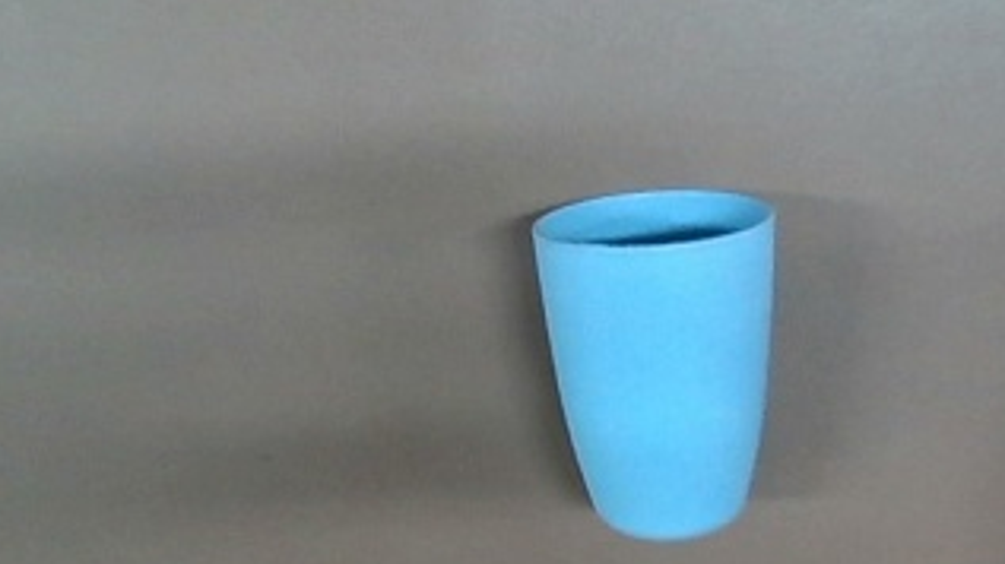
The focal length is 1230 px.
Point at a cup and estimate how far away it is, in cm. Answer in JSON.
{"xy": [657, 277], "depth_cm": 36.5}
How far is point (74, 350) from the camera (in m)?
0.45
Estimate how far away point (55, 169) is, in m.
0.43
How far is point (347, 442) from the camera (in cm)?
46.2
